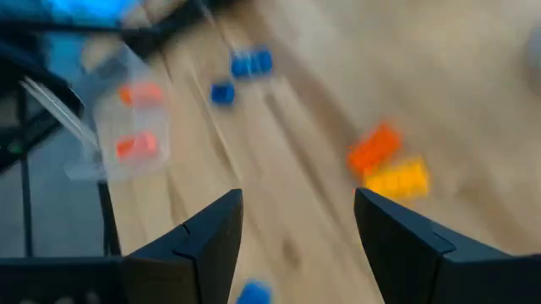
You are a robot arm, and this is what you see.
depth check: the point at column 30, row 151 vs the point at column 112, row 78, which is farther the point at column 30, row 151
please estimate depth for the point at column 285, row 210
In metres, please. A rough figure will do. 0.35 metres
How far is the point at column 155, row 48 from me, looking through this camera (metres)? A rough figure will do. 0.53 metres
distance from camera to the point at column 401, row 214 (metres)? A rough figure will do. 0.08 metres
